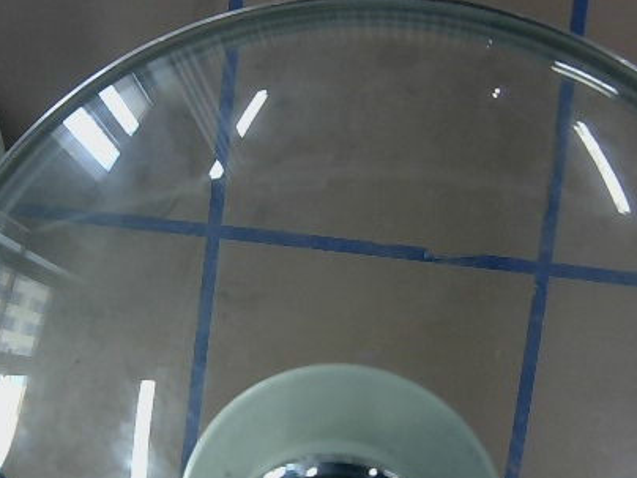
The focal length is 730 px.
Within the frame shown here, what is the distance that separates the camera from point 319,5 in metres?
0.187

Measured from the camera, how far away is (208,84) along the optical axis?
20.5 cm

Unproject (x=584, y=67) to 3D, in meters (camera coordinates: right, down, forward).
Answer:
(0.067, -0.043, 0.190)

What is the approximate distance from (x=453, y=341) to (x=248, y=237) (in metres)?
0.167

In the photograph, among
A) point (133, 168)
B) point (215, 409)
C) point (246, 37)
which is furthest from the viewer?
point (215, 409)

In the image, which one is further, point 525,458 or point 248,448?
point 525,458

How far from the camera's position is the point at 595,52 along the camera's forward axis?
186 millimetres

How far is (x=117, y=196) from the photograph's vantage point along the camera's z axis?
0.219 m

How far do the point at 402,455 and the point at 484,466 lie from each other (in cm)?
1.8

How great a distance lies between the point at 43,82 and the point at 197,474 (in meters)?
0.442

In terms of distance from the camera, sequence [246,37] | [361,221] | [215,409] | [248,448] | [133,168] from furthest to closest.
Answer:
[361,221] → [215,409] → [133,168] → [246,37] → [248,448]

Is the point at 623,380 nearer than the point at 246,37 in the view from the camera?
No

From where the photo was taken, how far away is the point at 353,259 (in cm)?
52.2

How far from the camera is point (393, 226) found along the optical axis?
51.7 centimetres

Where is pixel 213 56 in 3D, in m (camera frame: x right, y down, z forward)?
(-0.028, -0.049, 0.198)

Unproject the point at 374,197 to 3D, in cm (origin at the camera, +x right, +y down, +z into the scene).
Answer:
(3.9, -2.8, 51.4)

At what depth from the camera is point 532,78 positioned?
19.7 cm

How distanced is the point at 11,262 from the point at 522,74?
0.150 meters

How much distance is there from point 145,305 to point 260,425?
0.879 ft

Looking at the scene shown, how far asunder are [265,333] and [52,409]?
11.50 inches

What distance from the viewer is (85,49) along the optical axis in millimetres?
526

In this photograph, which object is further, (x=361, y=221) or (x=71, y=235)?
(x=361, y=221)

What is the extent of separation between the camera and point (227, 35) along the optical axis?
194 mm
